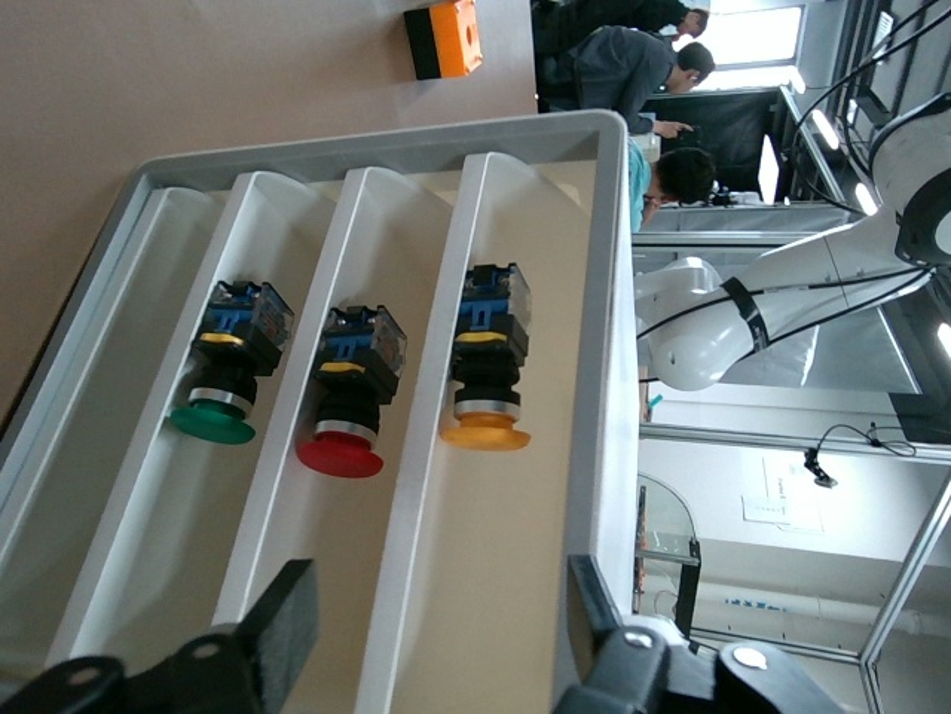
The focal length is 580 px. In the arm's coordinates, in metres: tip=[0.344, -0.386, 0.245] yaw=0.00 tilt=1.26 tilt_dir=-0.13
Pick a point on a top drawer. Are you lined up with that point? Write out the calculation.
Top drawer: pixel (541, 507)
Spot straight below the gripper: left of the image
Offset right in the image ≈ 0.079 m
Offset up in the image ≈ -0.013 m
Image right, in the arm's axes = (cos(yaw), sin(yaw)) = (cos(0.00), sin(0.00)) = (1.000, 0.000)
Image up, in the arm's axes = (-sin(yaw), cos(yaw)) = (0.000, 1.000)
Move = offset right · image right + offset up · image up = 0.079 · (1.000, 0.000) + (-0.013) · (0.000, 1.000) = (0.079, -0.013) m
Goal = tip + move = (0.344, -0.386) + (0.079, -0.013) = (0.423, -0.399) m
Distance to move = √(0.079² + (-0.013)²) = 0.080 m
Lined up (within 0.02 m)? 0.080 ≥ 0.02, so no
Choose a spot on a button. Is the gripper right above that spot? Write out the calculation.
Button: pixel (486, 369)
Spot straight below the gripper: left of the image
Offset right in the image ≈ 0.097 m
Offset up in the image ≈ 0.040 m
Image right, in the arm's axes = (cos(yaw), sin(yaw)) = (cos(0.00), sin(0.00)) = (1.000, 0.000)
Image up, in the arm's axes = (-sin(yaw), cos(yaw)) = (0.000, 1.000)
Move = offset right · image right + offset up · image up = 0.097 · (1.000, 0.000) + 0.040 · (0.000, 1.000) = (0.097, 0.040) m
Goal = tip + move = (0.344, -0.386) + (0.097, 0.040) = (0.441, -0.346) m
Distance to move = √(0.097² + 0.040²) = 0.105 m
Lined up (within 0.02 m)? 0.105 ≥ 0.02, so no
